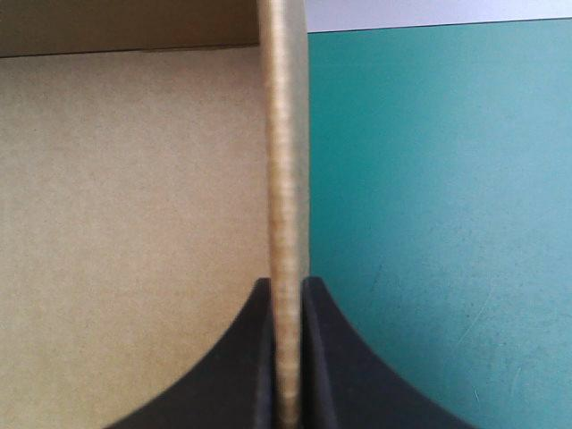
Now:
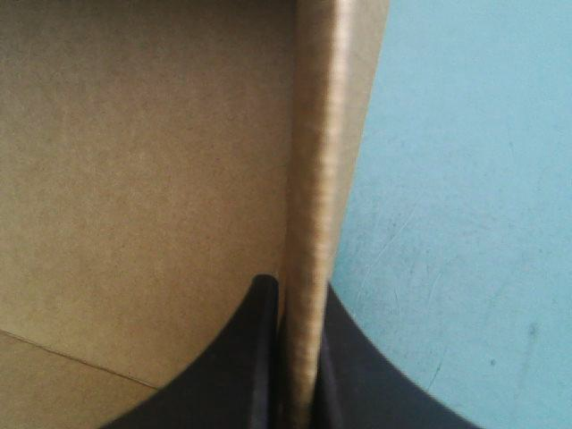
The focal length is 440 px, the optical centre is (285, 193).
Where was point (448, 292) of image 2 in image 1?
[531, 388]
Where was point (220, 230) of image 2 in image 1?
hidden
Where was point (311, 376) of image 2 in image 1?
on the gripper
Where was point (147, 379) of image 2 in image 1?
out of view
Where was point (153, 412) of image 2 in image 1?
on the gripper
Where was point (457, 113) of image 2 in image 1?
[524, 196]
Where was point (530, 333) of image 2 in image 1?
out of view
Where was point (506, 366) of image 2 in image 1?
out of view
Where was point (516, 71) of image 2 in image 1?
out of view
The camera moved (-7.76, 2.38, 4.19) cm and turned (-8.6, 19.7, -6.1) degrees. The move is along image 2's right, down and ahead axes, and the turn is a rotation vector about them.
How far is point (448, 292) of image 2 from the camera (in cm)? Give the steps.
Match in image 1: (531, 388)
Lens distortion: small
Corrected for the turn = (531, 388) rotated by (8.6, -19.7, 6.1) degrees = (337, 311)
Shift in x = 337 - 448 = -111 px
Pixels from centre = 337 - 285 = 52 px
Depth = (focal length · move right - pixels from centre · move ahead) / shift = (440 · (-7.76) - 52 · 4.19) / (-111) = (-3414.4 - 217.88) / (-111) = -3632.28 / (-111) = 32.7 cm
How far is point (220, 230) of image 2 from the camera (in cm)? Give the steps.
Match in image 1: hidden, so can't triangulate
Depth ≈ 18.6 cm
